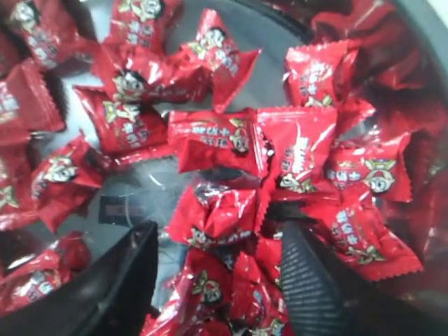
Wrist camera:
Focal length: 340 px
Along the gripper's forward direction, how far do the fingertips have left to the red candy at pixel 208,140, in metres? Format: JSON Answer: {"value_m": 0.020}
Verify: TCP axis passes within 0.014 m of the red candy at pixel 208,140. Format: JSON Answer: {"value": false}
